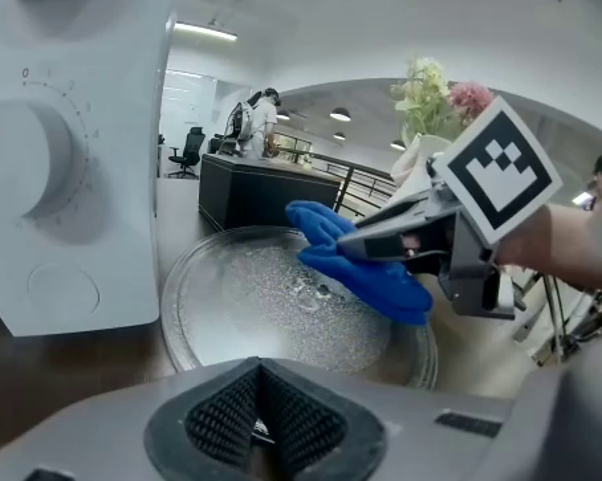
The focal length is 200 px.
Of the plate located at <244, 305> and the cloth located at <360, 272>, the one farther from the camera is the cloth.
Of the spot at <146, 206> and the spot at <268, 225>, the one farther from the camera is the spot at <268, 225>.
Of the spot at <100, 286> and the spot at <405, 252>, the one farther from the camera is the spot at <405, 252>.
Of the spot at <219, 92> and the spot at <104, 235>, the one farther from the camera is the spot at <219, 92>.
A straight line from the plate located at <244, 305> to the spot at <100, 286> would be 0.104 meters long.
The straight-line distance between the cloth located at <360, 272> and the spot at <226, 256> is 0.137 meters.
